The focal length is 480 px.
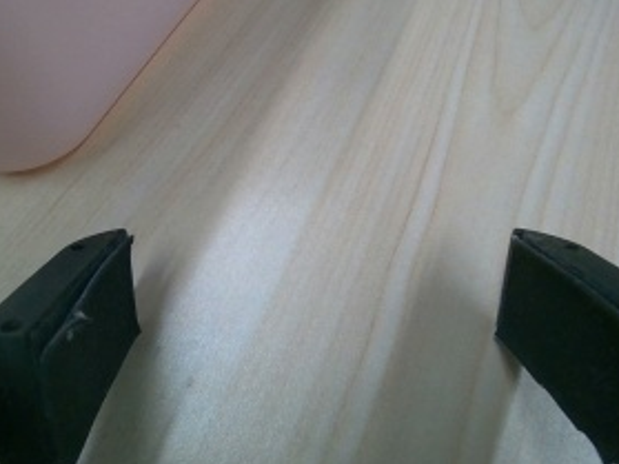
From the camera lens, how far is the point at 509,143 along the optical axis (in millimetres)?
135

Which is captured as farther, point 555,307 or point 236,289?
point 236,289

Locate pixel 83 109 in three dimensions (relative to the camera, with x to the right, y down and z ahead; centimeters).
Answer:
(-5.9, -3.2, 12.0)

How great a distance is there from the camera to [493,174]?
130 mm

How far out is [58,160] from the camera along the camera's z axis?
12.6 cm

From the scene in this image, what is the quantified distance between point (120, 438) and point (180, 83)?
9.8cm

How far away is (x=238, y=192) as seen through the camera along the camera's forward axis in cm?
12.4

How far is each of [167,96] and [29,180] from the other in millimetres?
45

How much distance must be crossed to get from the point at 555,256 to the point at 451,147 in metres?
0.06

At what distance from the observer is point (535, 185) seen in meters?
0.13

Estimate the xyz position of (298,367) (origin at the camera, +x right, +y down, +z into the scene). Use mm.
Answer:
(-3, 29, 104)

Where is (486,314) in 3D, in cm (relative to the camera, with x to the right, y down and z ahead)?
(4.0, 1.8, 11.2)

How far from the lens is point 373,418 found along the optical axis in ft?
0.33

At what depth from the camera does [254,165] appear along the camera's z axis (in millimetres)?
128

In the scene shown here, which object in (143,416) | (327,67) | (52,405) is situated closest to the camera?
(52,405)

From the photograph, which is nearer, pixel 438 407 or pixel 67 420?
pixel 67 420

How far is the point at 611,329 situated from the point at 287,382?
0.06 meters

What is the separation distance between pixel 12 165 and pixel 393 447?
0.11 metres

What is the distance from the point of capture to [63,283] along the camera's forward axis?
7.0cm

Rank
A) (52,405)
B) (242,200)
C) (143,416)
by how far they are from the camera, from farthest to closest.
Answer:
(242,200) → (143,416) → (52,405)

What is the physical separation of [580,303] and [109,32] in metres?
0.12

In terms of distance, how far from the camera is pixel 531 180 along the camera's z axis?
0.13 metres
